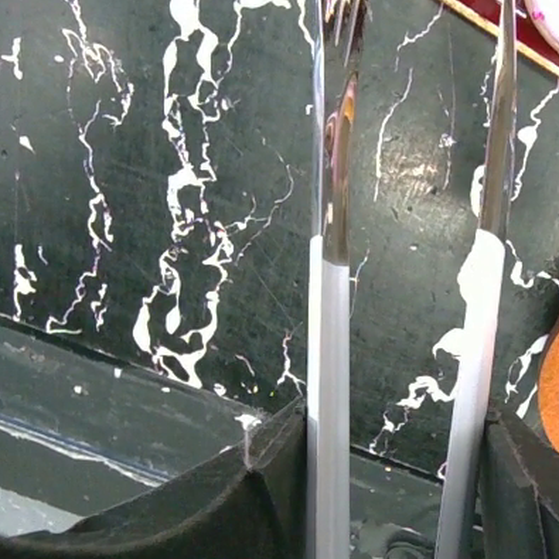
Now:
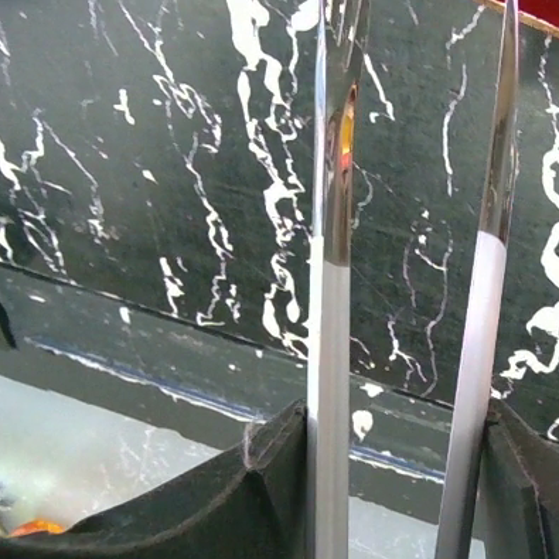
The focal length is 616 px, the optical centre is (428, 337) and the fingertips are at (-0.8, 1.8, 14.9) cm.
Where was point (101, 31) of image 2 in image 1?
out of view
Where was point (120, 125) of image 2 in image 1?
[3, 78]
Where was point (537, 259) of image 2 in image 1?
[454, 276]
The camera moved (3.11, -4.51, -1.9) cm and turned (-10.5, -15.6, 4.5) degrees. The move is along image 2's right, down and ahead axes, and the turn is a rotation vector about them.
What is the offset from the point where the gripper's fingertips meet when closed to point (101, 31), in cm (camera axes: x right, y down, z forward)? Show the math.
Same point in image 1: out of view, so can't triangulate
Depth ≈ 26.4 cm
Right of the camera ≈ -14.2 cm
Down from the camera ≈ -13.3 cm
Offset = (right, down, depth) − fingertips = (-14.2, -13.3, 26.4) − (-0.8, 1.8, 14.9) = (-13.4, -15.1, 11.5) cm
Would closing now pinch that exact spot? no
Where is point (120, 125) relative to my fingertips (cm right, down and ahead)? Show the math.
Same point in image 1: (3, 78)
Lens distortion: small
With the camera's turn undone = (3, 78) rotated by (10.5, 15.6, -4.5) degrees = (170, 9)
Shift in y = 9 − 125 = -116 px
Pixels from centre = 9 − 337 = -328 px
Depth = (focal length × move down − pixels from centre × move ahead) ÷ shift = (616 × (-4.51) − (-328) × (-1.9)) ÷ (-116) = (-2778.16 − 623.2) ÷ (-116) = -3401.36 ÷ (-116) = 29.3 cm
Right of the camera ≈ -14.8 cm
Down from the camera ≈ -10.2 cm
Offset = (right, down, depth) − fingertips = (-14.8, -10.2, 29.3) − (-0.8, 1.8, 14.9) = (-14.0, -12.0, 14.4) cm
Would closing now pinch that exact spot? no
